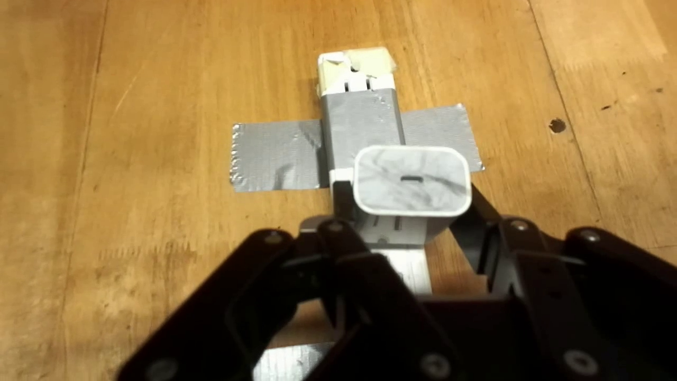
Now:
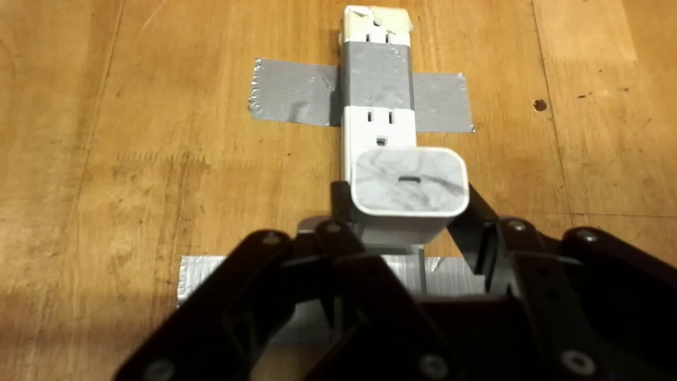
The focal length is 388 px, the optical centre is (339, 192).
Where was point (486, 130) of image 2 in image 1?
[497, 165]
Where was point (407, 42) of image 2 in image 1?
[391, 84]
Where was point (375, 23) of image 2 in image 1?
[353, 69]
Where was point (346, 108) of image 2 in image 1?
[331, 170]
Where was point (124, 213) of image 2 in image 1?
[111, 319]
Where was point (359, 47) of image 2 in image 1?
[338, 100]
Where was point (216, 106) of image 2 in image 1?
[196, 184]
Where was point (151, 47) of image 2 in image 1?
[124, 131]
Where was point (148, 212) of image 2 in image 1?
[135, 316]
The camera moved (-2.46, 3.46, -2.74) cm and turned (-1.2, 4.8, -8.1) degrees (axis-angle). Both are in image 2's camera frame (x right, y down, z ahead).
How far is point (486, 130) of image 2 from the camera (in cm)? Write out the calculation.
In image 1: (497, 165)
Lens distortion: small
Without the rotation = (497, 165) rotated by (1.2, -4.8, 8.1) degrees = (463, 177)
Shift in y = 177 - 130 = 47 px
Pixels from centre = 177 - 192 = -15 px
Depth = (focal length × move down - pixels from centre × move ahead) / shift = (388 × 3.46 - (-15) × (-2.74)) / 47 = (1342.48 - 41.1) / 47 = 1301.38 / 47 = 27.7 cm
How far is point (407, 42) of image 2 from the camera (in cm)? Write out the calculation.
In image 1: (391, 84)
Lens distortion: small
Without the rotation = (391, 84) rotated by (1.2, -4.8, 8.1) degrees = (374, 82)
Shift in y = 82 - 42 = 40 px
Pixels from centre = 82 - 192 = -110 px
Depth = (focal length × move down - pixels from centre × move ahead) / shift = (388 × 3.46 - (-110) × (-2.74)) / 40 = (1342.48 - 301.4) / 40 = 1041.08 / 40 = 26.0 cm
